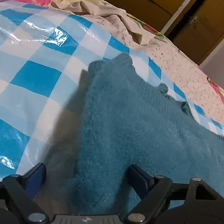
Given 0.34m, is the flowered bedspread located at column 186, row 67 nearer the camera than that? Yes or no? No.
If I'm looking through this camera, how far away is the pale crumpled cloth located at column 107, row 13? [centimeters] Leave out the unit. 52.7
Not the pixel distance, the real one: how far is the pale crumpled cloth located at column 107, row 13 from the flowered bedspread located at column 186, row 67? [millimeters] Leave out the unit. 533
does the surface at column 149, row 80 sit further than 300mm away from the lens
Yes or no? Yes.
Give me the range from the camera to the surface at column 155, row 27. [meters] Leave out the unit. 1.914
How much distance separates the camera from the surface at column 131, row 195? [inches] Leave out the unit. 5.6
